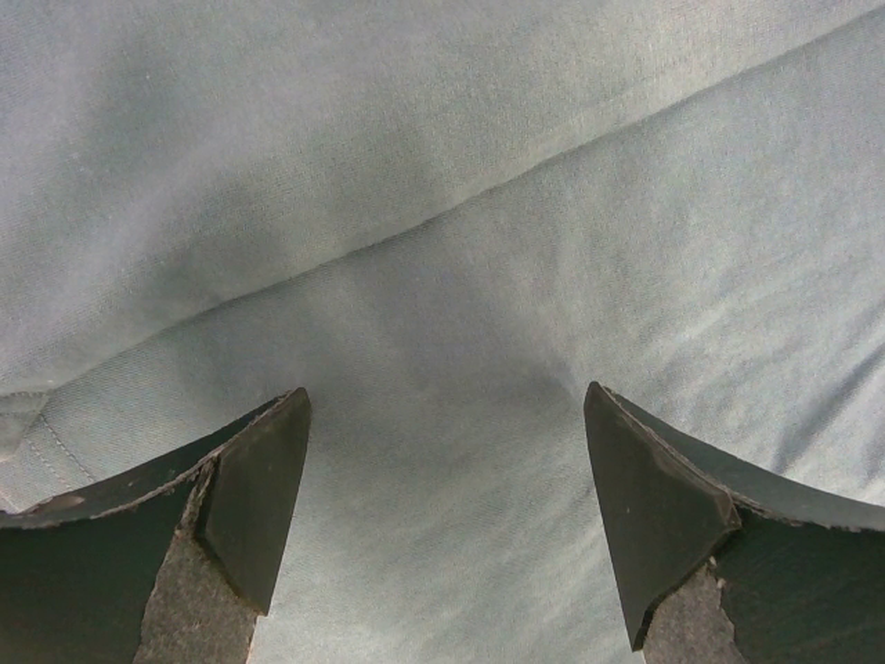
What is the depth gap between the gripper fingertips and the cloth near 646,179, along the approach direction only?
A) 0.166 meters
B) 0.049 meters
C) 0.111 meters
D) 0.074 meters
B
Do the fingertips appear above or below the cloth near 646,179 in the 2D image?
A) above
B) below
B
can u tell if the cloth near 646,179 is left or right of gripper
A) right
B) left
A
